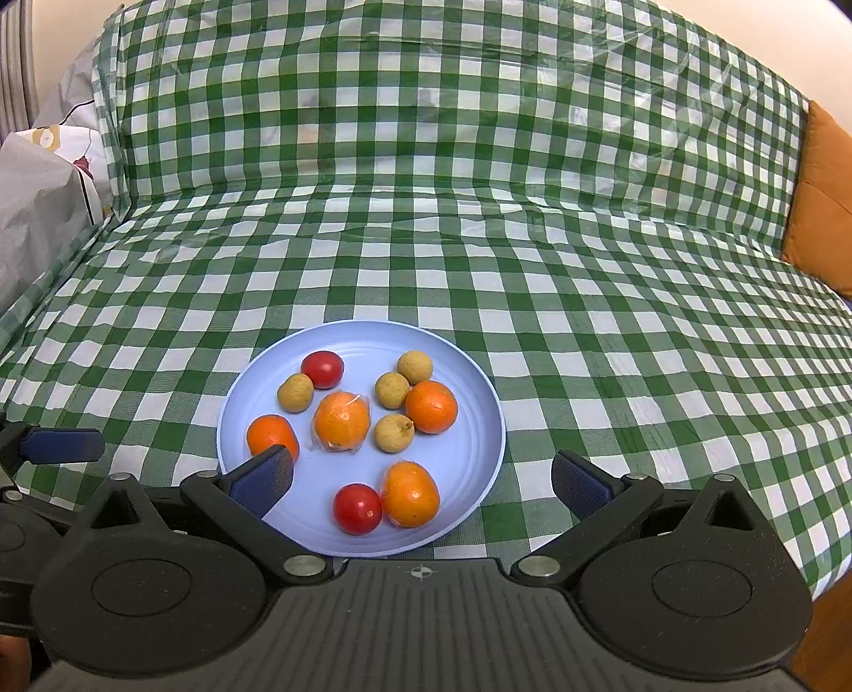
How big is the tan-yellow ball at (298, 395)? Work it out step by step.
Physical span ≈ 2.5 cm
Opposite edges: (284, 381), (308, 405)
Span in the image = √((308 − 284)² + (405 − 381)²) = 34 px
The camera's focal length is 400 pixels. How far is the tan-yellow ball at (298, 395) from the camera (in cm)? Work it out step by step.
Depth = focal length × physical span ÷ span in the image = 400 × 2.5 ÷ 34 = 29.4 cm
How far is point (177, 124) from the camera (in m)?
0.477
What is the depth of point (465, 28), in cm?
45.1
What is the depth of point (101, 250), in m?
0.446
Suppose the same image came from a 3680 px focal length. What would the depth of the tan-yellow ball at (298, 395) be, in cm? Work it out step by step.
Depth = focal length × physical span ÷ span in the image = 3680 × 2.5 ÷ 34 = 270.6 cm
